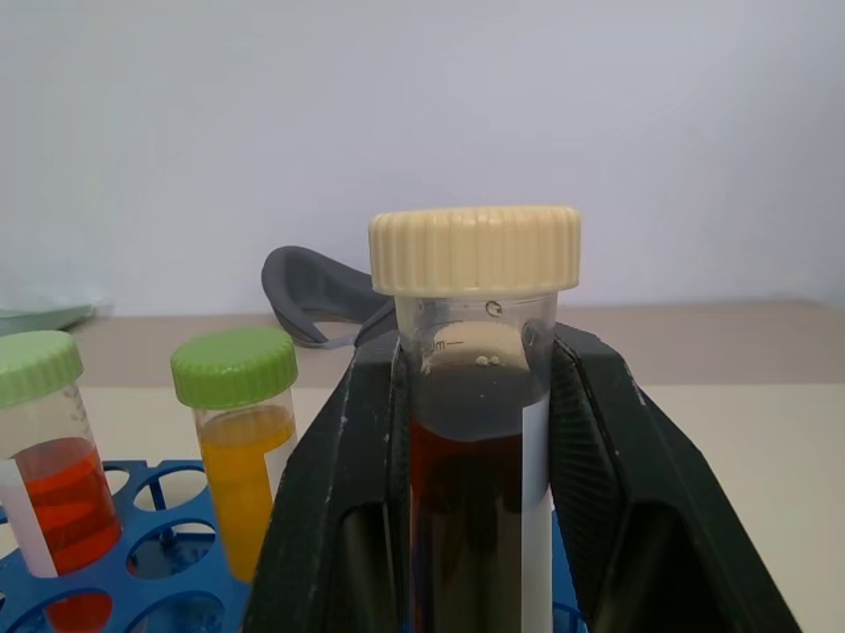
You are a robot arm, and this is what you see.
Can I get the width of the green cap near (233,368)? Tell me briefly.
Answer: 3 cm wide.
